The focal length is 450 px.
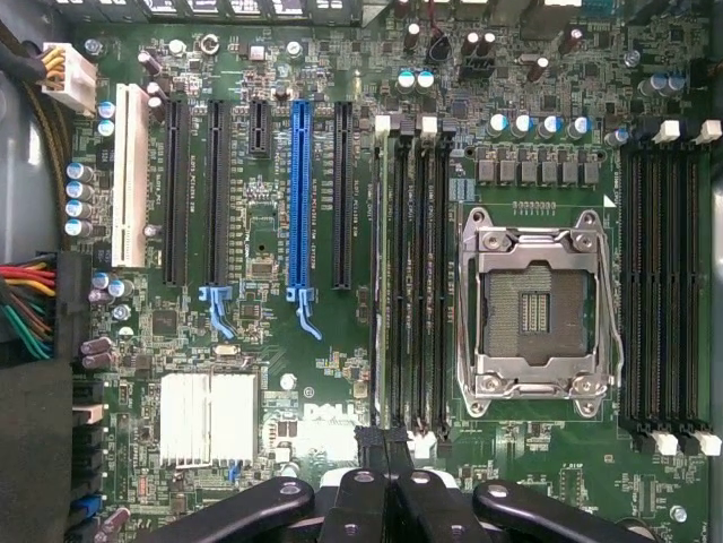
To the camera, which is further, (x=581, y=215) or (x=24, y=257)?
(x=581, y=215)

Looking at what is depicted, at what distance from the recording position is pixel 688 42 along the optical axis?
22.7cm

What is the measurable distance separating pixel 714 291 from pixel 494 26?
0.575 ft

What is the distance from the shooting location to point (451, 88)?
225 mm

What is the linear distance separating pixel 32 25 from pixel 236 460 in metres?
0.226

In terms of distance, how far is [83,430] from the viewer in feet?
0.698

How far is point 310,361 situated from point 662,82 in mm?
223

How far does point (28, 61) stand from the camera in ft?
0.580

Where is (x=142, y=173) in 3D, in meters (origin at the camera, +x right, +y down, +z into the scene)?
(-0.107, -0.051, 0.217)

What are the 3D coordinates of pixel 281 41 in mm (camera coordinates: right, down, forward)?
(-40, -119, 224)

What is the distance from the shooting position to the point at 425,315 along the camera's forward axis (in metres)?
0.220

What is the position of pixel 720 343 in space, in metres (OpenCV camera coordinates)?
(0.181, 0.033, 0.221)

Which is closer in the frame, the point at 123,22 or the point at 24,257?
the point at 24,257

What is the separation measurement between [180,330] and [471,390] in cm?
14.7

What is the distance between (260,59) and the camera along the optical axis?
22.2 cm

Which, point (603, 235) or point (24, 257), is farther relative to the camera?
point (603, 235)

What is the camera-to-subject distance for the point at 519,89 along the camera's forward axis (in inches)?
8.86

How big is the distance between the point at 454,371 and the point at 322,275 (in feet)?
0.266

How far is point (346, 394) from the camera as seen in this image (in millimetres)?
221

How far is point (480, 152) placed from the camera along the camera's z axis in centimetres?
22.3

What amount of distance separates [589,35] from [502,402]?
192 millimetres
